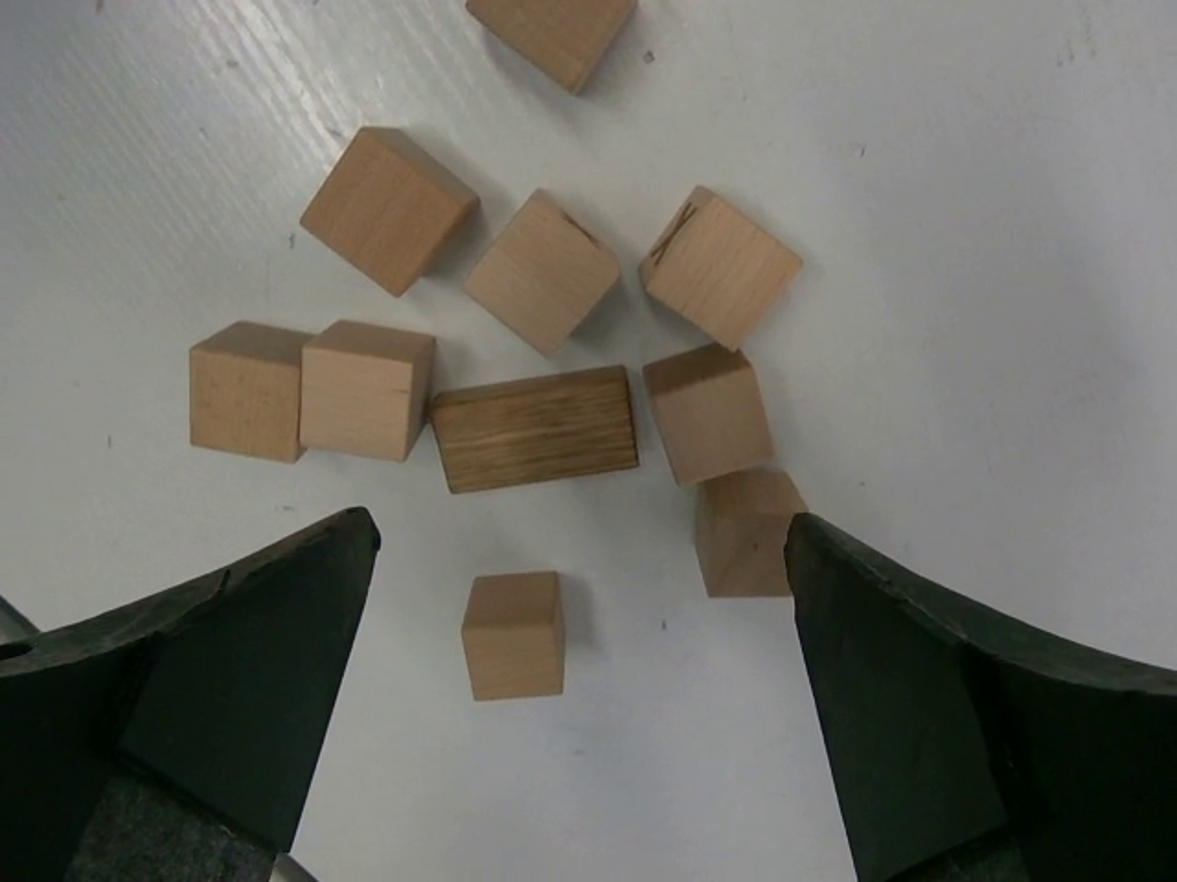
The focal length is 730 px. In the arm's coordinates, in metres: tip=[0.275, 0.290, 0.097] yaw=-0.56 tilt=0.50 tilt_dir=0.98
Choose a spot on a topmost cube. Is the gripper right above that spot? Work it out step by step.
Topmost cube: at (561, 35)
Where the gripper would land: (583, 410)
Offset right in the picture ≈ -0.004 m
Offset up in the picture ≈ 0.097 m
Picture right, in the arm's axes = (cos(yaw), sin(yaw)) = (cos(-0.56), sin(-0.56)) = (0.847, -0.531)
Picture up, in the arm's axes = (-sin(yaw), cos(yaw)) = (0.531, 0.847)
Move = offset right × picture right + offset up × picture up = -0.004 × (0.847, -0.531) + 0.097 × (0.531, 0.847) = (0.048, 0.084) m
New position = tip + move = (0.275, 0.290) + (0.048, 0.084) = (0.323, 0.374) m
Distance to move = √(0.048² + 0.084²) = 0.097 m
Lined up (within 0.02 m)? 0.097 ≥ 0.02, so no
